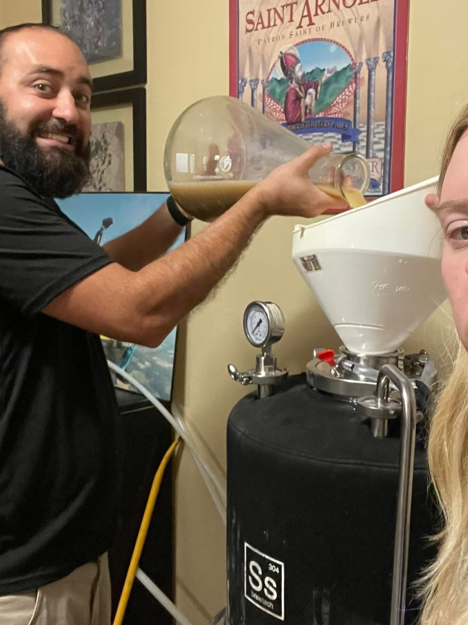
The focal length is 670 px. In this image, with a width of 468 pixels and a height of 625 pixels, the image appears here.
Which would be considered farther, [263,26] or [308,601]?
[263,26]

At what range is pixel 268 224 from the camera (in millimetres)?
1567

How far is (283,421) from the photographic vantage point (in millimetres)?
1024

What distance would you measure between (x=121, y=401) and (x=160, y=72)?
2.93 ft

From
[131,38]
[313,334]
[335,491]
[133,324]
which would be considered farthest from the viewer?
[131,38]

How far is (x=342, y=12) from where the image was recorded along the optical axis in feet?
4.43

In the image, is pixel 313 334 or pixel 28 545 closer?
pixel 28 545

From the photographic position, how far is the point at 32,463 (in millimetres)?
1159

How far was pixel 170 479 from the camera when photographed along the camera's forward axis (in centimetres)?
190

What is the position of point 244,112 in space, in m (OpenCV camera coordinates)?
(0.02, -0.38, 1.27)

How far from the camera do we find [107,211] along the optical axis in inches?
76.0

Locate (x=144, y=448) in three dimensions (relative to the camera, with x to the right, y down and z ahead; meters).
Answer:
(-0.24, 0.37, 1.82)

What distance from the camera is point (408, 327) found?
1.05 meters

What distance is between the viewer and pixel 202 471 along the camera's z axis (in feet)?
5.73

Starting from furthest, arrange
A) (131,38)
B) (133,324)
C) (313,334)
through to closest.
1. (131,38)
2. (313,334)
3. (133,324)

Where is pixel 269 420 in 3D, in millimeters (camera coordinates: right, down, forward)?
(54, 167, 1039)

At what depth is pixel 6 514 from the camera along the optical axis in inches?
45.1

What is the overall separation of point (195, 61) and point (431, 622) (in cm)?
139

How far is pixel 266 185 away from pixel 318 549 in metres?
0.56

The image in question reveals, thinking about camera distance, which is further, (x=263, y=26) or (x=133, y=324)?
(x=263, y=26)

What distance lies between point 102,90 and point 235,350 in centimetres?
88

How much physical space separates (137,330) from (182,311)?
0.09m

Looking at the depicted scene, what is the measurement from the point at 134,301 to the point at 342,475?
0.42 meters
